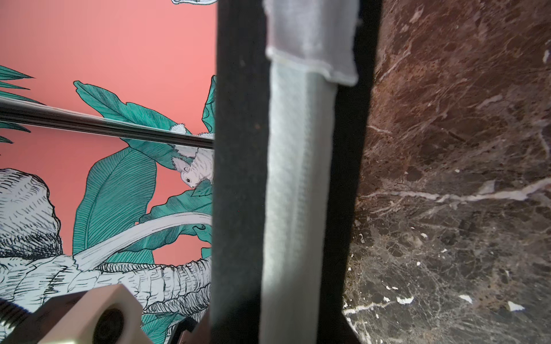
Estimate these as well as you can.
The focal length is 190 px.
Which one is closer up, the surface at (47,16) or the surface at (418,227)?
The surface at (418,227).

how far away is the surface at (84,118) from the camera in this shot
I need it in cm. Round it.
The camera is 64 centimeters from the surface at (84,118).

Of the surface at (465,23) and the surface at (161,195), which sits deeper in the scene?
The surface at (161,195) is the more distant one.

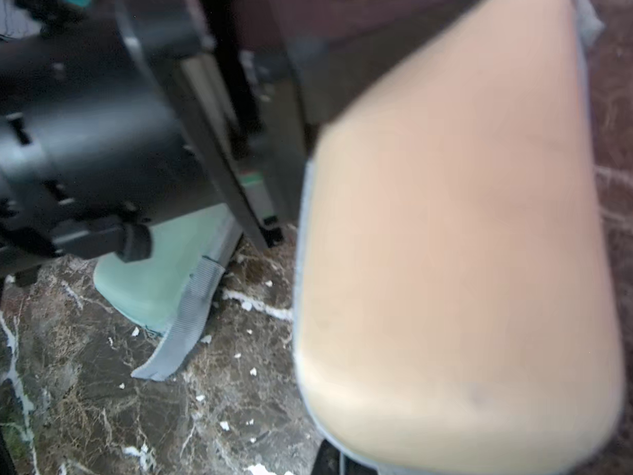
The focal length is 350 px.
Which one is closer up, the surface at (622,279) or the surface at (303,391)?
The surface at (303,391).

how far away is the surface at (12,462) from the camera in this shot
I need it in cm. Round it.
The camera is 28 centimeters from the surface at (12,462).

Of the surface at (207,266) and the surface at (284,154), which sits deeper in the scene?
The surface at (207,266) is the more distant one.

